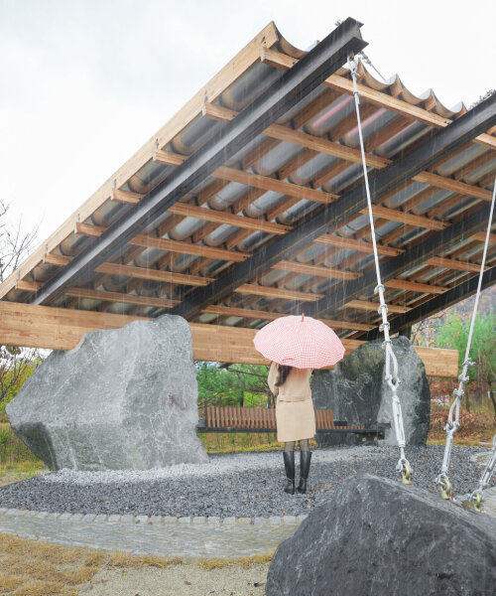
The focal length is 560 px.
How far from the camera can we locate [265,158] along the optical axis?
594 centimetres

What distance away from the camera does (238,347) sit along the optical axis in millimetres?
9086

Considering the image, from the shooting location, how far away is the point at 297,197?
6.43 m

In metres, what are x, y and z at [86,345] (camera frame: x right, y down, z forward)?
(-2.15, 0.63, 7.43)

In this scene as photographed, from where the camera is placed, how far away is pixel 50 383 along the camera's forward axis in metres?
7.44

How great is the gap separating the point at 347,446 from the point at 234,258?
4374 mm

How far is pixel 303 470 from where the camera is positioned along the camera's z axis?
5.27m

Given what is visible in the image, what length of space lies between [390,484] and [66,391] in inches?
222

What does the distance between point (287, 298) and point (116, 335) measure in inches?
127

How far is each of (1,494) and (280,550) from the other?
4.34 m

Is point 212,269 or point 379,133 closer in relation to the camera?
point 379,133

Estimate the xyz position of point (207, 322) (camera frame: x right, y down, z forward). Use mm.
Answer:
(-734, 444, 10156)

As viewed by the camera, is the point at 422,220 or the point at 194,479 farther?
the point at 422,220

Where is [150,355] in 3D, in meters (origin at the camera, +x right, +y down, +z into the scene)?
(-1.24, 0.72, 7.04)

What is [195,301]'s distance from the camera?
341 inches

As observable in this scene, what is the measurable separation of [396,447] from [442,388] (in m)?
6.39

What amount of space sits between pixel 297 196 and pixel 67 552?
4321 mm

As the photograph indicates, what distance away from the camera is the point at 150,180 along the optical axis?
19.3ft

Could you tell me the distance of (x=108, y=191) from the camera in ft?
19.2

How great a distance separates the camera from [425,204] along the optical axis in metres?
7.49

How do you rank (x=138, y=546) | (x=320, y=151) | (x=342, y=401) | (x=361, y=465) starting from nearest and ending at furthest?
1. (x=138, y=546)
2. (x=320, y=151)
3. (x=361, y=465)
4. (x=342, y=401)

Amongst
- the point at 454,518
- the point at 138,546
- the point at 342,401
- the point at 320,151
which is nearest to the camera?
the point at 454,518

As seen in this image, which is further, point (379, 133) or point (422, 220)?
point (422, 220)
